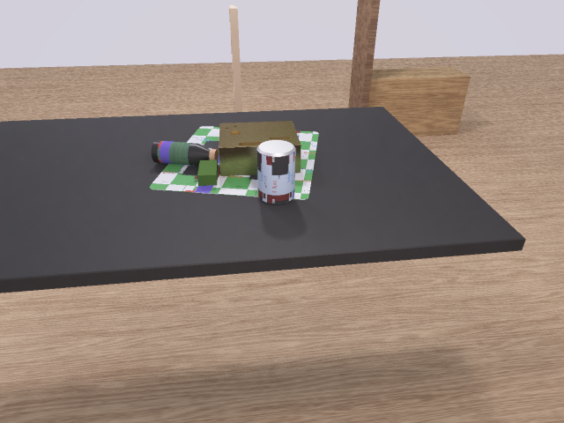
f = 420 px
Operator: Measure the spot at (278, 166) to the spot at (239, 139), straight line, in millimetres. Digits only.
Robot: 197
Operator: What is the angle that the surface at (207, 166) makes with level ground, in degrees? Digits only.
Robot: 0
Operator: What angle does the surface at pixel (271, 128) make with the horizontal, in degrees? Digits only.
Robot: 0
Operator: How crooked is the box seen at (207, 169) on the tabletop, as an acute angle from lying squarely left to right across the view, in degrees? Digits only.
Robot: 85
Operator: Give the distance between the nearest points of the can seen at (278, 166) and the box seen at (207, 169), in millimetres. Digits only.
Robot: 100
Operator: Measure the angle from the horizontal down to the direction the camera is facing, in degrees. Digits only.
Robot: 31
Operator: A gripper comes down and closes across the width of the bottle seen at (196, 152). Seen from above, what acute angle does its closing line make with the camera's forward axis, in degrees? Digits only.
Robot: 9
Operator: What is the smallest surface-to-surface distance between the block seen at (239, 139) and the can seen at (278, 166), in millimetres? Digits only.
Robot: 67
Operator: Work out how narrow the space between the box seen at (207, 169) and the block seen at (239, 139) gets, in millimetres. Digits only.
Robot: 7
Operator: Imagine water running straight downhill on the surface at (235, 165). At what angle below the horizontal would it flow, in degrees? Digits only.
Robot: 90
